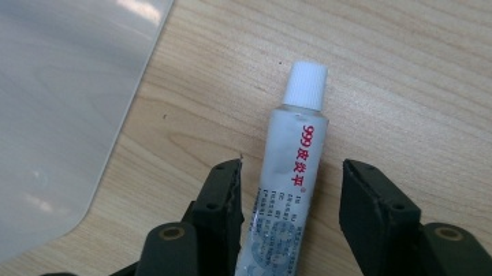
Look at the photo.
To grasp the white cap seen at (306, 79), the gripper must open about 0.014 meters.
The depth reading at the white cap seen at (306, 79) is 0.110 meters.
